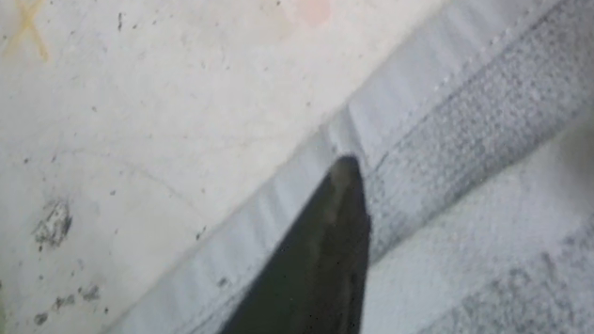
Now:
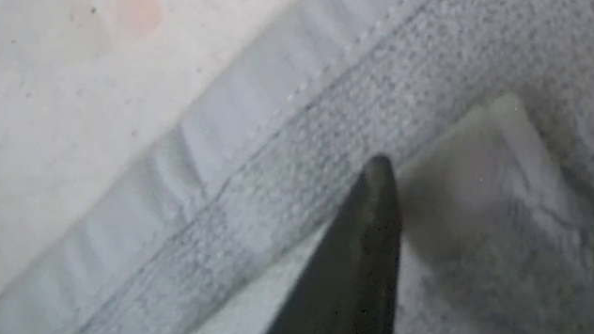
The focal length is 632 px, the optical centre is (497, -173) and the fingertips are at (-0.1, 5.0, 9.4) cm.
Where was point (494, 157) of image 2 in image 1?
out of view
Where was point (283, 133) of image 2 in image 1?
[430, 117]
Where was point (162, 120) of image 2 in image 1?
[331, 97]
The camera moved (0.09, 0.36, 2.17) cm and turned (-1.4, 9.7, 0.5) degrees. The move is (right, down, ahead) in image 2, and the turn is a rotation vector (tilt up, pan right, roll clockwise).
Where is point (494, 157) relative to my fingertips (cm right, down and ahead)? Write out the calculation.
In image 1: out of view, so can't triangulate
Depth ≈ 10.3 cm
Right of the camera ≈ 0.0 cm
Down from the camera ≈ 5.0 cm
From the fingertips = (right, down, depth) - fingertips = (0.0, 5.0, 10.3) - (-0.1, 5.0, 9.4) = (0.1, 0.0, 0.9) cm
Would closing now pinch that exact spot? maybe
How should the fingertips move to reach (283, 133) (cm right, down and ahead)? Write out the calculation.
In image 1: (430, 117)
Lens distortion: small
With the camera's turn undone = (430, 117) rotated by (1.4, -9.7, -0.5) degrees = (323, 109)
Parallax in x = 323 - 283 = 40 px
Pixels from centre = 323 - 497 = -174 px
Depth = (focal length · move right - pixels from centre · move ahead) / parallax = (632 · 0.09 - (-174) · 2.17) / 40 = (56.88 - (-377.58)) / 40 = 434.46 / 40 = 10.9 cm
Right of the camera ≈ -3.7 cm
Down from the camera ≈ 4.9 cm
From the fingertips = (right, down, depth) - fingertips = (-3.7, 4.9, 10.9) - (-0.1, 5.0, 9.4) = (-3.6, -0.1, 1.5) cm
Would closing now pinch that exact spot? maybe
